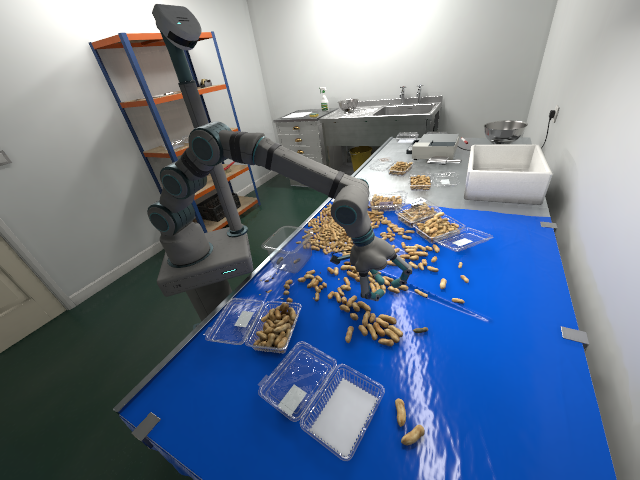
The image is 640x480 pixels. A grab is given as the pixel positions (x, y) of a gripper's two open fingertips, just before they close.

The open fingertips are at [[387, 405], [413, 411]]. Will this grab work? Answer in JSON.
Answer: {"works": true}

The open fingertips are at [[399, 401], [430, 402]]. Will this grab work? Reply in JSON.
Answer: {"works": false, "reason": "finger_hits_object"}

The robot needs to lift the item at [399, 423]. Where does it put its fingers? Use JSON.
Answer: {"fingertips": [[391, 413], [411, 414]]}

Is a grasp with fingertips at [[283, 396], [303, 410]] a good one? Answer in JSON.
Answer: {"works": true}

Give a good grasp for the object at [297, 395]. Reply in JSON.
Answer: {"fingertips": [[278, 400], [309, 405]]}

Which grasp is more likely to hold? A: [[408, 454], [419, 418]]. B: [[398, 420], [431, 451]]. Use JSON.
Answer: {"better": "A", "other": "blocked"}

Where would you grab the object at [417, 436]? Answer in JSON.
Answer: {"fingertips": [[408, 427], [420, 448]]}

